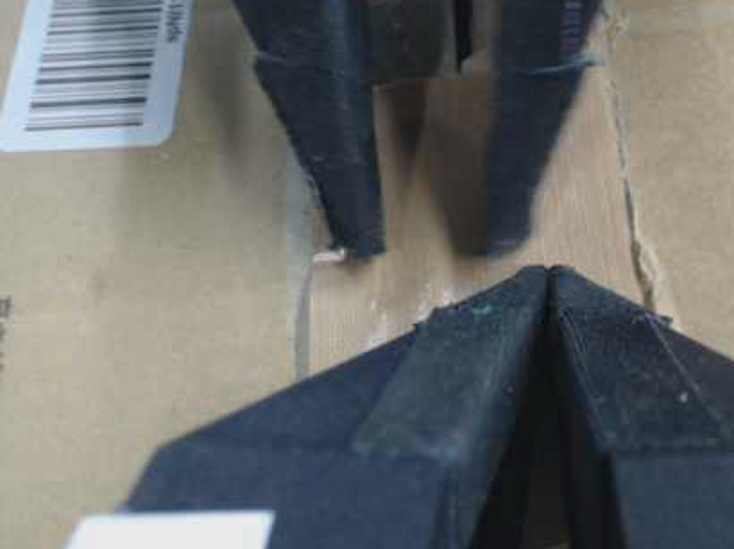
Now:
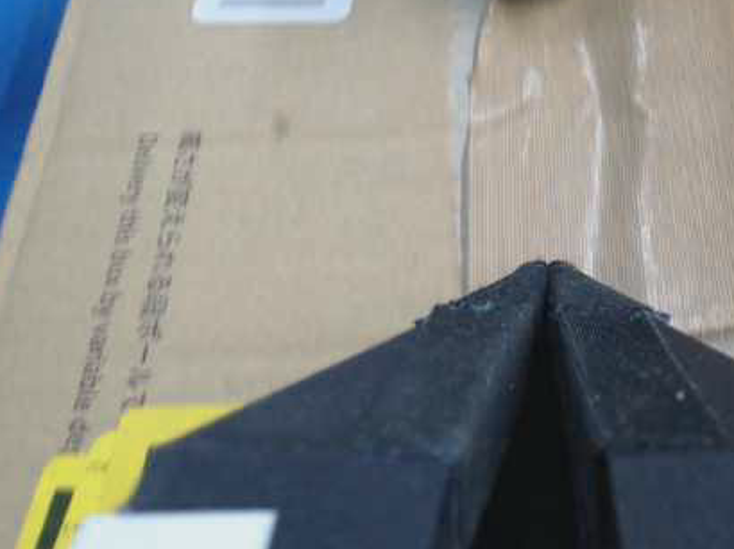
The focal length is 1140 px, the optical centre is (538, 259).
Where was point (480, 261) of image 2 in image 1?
out of view
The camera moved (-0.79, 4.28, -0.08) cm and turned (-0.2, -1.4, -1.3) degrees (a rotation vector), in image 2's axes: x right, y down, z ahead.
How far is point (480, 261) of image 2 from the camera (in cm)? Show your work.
Same point in image 1: out of view, so can't triangulate
Depth ≈ 16.2 cm
